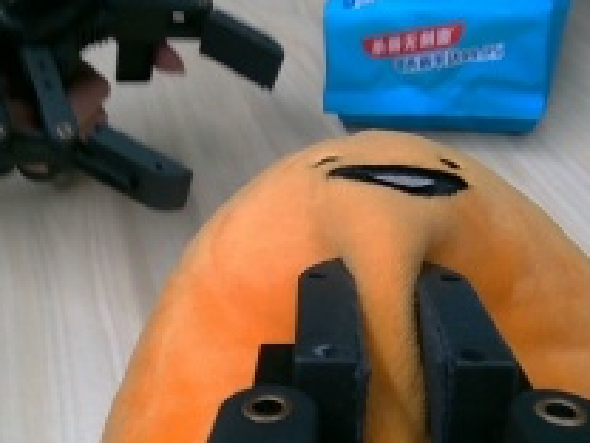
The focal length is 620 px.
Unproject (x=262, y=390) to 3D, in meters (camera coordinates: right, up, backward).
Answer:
(-0.004, -0.020, -0.071)

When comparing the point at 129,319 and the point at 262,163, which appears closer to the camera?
the point at 129,319

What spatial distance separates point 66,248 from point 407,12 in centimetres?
20.8

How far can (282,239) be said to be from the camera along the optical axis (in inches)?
4.91

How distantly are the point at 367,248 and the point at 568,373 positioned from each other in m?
0.04

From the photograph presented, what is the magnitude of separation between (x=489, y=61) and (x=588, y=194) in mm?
78

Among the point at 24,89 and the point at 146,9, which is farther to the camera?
the point at 146,9

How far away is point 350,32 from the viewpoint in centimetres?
30.7

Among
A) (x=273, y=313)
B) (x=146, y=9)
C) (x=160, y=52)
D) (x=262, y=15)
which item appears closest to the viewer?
(x=273, y=313)

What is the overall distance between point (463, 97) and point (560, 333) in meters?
0.21

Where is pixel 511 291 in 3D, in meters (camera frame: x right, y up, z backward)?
(0.043, -0.014, -0.120)

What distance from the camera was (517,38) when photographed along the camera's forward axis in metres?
0.28

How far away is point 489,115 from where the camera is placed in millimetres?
302

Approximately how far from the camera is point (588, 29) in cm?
36.7

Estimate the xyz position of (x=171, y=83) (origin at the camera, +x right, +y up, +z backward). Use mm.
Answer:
(-80, 89, -412)

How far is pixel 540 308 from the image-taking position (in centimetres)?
11.6

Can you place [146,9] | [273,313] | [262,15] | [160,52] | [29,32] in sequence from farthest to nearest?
[262,15]
[160,52]
[146,9]
[29,32]
[273,313]

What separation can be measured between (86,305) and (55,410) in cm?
5.4

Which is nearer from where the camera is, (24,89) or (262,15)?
(24,89)

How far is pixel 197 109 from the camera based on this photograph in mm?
387

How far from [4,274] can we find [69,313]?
0.175ft

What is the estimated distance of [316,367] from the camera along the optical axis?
73 millimetres

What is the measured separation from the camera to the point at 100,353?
275mm
